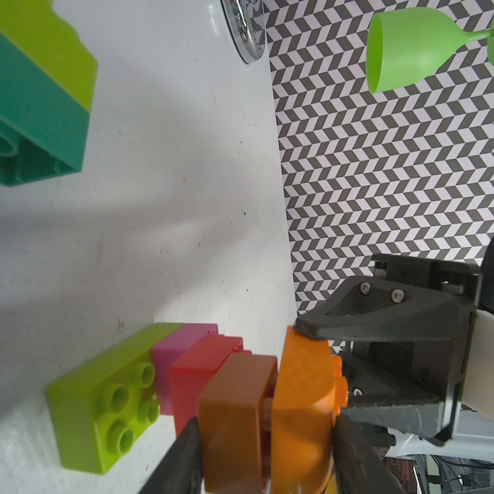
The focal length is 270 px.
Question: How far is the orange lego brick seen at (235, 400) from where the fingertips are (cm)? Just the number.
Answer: 2.5

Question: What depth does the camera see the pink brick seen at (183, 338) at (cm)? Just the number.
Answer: 13.2

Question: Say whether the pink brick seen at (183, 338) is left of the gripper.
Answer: yes

